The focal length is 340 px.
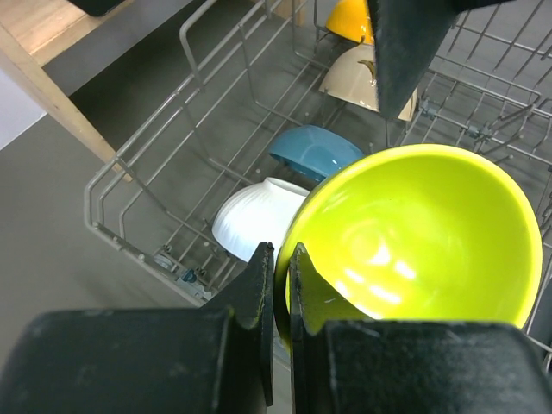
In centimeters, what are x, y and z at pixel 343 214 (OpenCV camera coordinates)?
(3.2, 0.3, 16.8)

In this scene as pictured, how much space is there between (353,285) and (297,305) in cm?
10.2

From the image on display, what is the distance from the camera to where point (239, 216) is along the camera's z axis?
29.9cm

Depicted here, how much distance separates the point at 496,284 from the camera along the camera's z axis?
0.505 ft

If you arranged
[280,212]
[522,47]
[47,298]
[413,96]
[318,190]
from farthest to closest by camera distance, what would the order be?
1. [522,47]
2. [47,298]
3. [413,96]
4. [280,212]
5. [318,190]

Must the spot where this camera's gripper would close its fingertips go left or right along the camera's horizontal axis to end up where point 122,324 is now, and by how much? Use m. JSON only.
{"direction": "left", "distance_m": 0.017}

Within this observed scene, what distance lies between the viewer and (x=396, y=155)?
0.401 feet

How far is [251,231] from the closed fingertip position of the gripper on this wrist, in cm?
14.4

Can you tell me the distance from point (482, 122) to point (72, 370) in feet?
1.876

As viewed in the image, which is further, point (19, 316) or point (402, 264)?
point (19, 316)

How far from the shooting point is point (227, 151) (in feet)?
1.590

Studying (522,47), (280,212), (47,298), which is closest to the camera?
(280,212)

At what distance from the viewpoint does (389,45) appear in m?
0.184

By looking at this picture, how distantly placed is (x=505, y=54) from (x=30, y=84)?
24.55 inches

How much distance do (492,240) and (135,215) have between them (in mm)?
416

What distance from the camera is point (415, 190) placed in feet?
0.528

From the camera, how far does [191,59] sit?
32.1 cm

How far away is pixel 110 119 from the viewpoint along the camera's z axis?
50.9 cm

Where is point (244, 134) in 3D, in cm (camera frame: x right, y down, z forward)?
(-5.3, -10.8, 49.5)

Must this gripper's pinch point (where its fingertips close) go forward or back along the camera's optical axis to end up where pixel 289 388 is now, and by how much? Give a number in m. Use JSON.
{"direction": "back", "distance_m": 0.083}

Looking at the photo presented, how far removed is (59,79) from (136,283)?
33.8 centimetres

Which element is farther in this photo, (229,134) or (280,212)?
(229,134)

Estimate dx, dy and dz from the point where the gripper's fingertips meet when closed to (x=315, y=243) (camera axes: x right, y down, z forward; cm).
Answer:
(1.6, -0.2, 1.5)

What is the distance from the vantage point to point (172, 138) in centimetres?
49.4

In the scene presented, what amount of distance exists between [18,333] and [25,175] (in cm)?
22.0

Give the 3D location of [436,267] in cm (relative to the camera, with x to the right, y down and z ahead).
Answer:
(8.1, 3.1, 17.4)

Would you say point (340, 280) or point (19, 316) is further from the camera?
point (19, 316)
